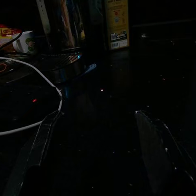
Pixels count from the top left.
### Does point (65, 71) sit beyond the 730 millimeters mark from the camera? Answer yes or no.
no

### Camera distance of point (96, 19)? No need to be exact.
419 millimeters

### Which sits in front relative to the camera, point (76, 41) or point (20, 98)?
point (20, 98)

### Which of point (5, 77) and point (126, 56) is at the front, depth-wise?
point (5, 77)

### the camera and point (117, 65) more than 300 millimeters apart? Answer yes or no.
yes

